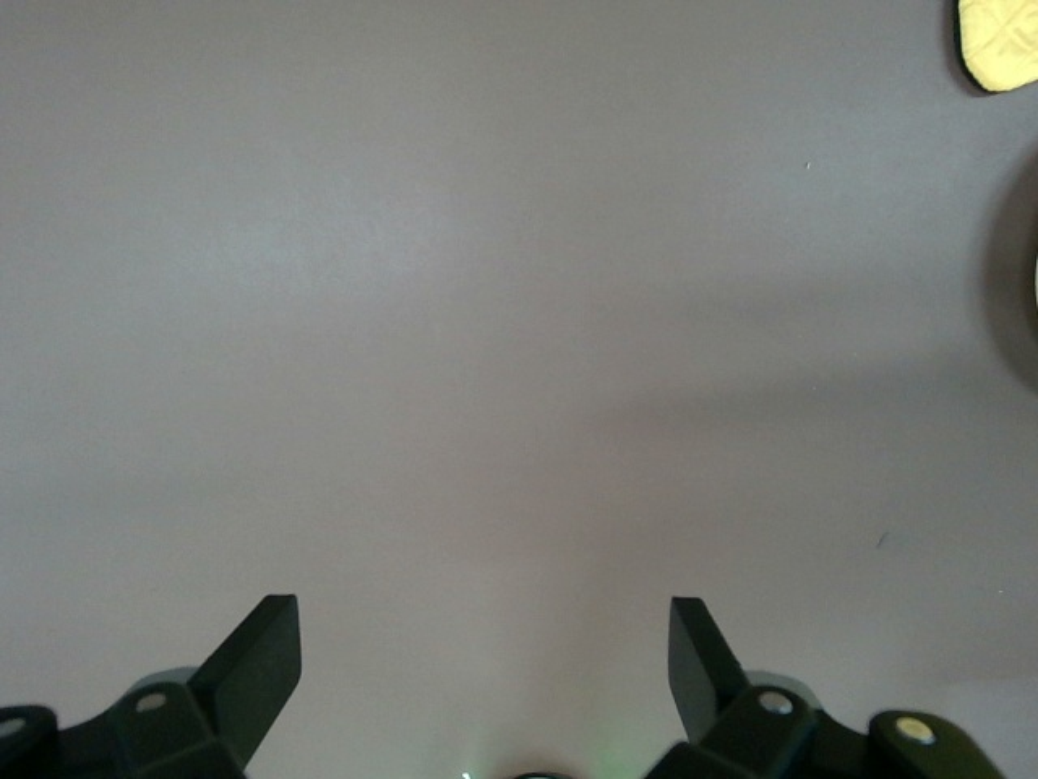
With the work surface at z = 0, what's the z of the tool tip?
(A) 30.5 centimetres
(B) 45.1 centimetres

(B)

